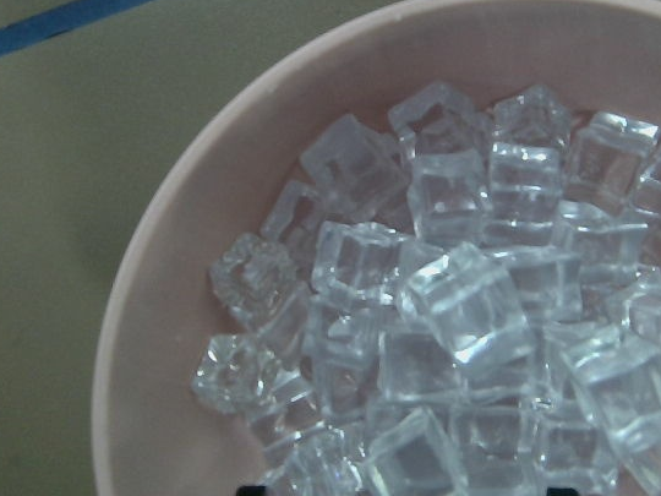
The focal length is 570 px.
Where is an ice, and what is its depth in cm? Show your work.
Position in the image: (608, 150)
Opposite edges: (594, 203), (623, 116)
Size in pixels = √((623 − 594)² + (203 − 116)²) = 92 px
True size ≈ 2.8 cm
Depth = focal length × true size / size in pixels = 570 × 2.8 / 92 = 17.3 cm
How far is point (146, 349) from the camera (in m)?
0.140
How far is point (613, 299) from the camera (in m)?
0.173
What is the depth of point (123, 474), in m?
0.131
